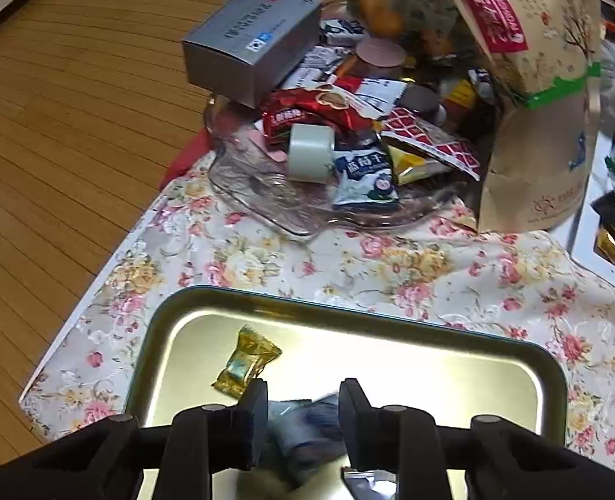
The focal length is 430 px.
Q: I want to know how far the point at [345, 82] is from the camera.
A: About 38.9 cm
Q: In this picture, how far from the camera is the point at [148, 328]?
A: About 27.6 cm
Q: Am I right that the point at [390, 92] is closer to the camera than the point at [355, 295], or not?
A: No
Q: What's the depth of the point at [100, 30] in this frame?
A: About 103.7 cm
